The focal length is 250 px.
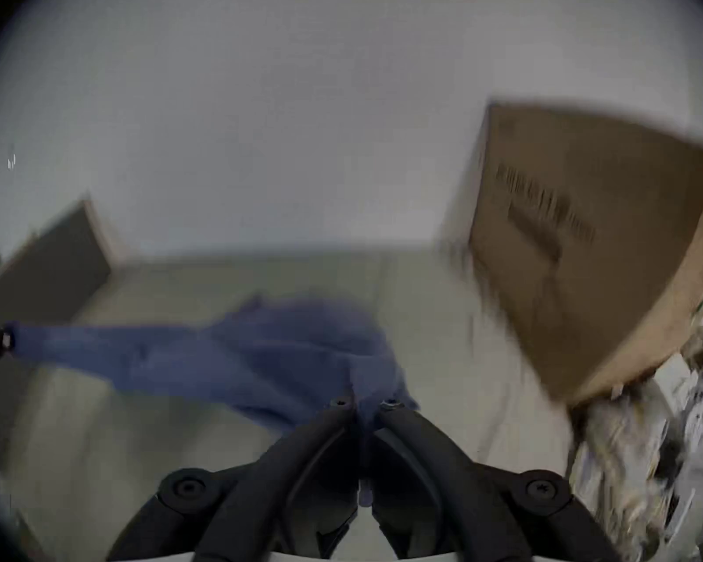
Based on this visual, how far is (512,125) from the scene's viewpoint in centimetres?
44.0

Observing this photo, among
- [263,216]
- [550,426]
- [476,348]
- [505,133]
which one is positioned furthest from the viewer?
[263,216]

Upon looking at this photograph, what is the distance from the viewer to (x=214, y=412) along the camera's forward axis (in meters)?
0.32

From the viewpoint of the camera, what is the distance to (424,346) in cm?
41.0

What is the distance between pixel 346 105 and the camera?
0.53 meters

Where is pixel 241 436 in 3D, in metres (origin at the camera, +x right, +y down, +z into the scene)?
(-0.163, 0.224, 0.293)

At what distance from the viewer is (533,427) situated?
0.879 ft

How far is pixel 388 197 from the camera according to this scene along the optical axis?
702mm

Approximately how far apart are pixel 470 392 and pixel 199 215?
930 millimetres

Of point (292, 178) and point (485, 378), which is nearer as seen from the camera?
point (485, 378)

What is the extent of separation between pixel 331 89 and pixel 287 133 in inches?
6.58

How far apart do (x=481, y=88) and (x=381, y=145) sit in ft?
1.06

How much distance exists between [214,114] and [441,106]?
24.50 inches

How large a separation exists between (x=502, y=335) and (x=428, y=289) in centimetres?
18.7

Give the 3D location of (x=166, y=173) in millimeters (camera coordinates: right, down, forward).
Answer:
(-634, -364, 650)

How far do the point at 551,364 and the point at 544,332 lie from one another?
64 millimetres

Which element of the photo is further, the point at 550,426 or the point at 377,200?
the point at 377,200

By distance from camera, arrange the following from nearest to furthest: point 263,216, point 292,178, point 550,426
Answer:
1. point 550,426
2. point 292,178
3. point 263,216

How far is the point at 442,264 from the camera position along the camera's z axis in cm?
59.6

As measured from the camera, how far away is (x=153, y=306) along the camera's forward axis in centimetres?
51.2

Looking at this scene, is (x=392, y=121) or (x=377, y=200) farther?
(x=377, y=200)

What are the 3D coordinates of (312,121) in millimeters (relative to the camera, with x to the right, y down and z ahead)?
(-107, -418, 565)

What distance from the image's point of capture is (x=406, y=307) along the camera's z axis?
1.604 ft
